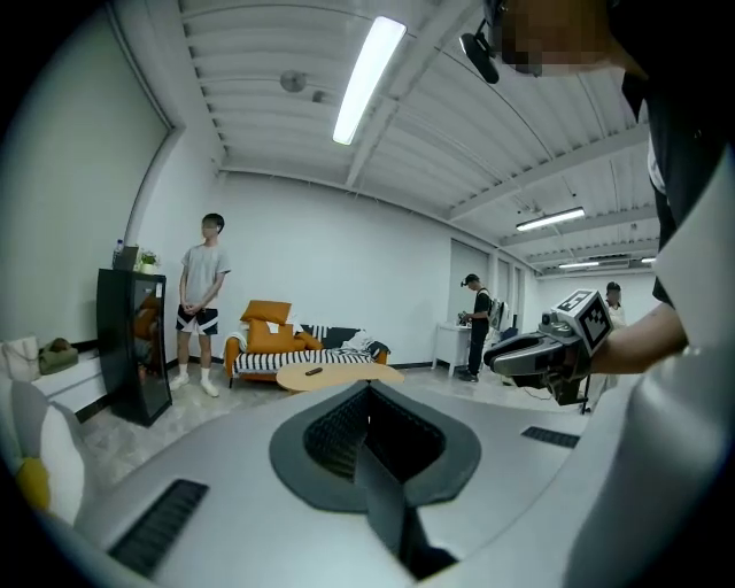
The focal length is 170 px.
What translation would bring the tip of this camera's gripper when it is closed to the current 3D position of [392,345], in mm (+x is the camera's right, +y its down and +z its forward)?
(404, 721, 2589)

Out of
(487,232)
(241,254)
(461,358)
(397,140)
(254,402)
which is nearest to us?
(254,402)

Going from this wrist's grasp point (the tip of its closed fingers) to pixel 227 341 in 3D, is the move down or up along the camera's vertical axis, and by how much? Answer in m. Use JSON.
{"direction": "down", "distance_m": 0.384}

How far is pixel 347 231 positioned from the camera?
8.136 ft

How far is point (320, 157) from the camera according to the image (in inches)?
75.54

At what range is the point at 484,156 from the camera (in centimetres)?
150.1

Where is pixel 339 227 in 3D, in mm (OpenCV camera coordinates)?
(-396, -1011, 2438)

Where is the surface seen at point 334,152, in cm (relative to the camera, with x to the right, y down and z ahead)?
(-40.2, -184.6, 182.3)

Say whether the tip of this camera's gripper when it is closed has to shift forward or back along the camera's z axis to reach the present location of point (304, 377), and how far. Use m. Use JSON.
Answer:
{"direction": "forward", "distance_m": 1.045}

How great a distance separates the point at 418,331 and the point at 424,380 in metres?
0.836

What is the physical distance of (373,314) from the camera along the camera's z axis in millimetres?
2604

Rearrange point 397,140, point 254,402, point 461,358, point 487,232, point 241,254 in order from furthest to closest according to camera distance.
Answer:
1. point 487,232
2. point 461,358
3. point 241,254
4. point 397,140
5. point 254,402

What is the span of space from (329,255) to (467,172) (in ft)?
7.369

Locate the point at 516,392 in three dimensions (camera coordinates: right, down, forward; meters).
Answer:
(2.174, 1.389, 1.863)

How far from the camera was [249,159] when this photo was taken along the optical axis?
1.780 meters

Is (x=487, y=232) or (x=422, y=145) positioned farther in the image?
(x=487, y=232)

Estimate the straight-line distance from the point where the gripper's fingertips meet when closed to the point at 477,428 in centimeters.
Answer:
6.9

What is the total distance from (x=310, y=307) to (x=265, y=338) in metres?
0.767

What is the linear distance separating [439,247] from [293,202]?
260.0 cm

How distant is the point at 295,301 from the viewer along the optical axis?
87.76 inches

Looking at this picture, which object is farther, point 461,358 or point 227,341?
point 461,358

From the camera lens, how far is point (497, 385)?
7.067 ft

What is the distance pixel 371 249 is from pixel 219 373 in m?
2.632

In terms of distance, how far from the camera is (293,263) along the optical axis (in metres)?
2.226

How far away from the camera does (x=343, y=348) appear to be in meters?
2.154

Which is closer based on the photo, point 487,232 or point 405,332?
point 405,332

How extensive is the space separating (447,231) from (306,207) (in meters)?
2.628
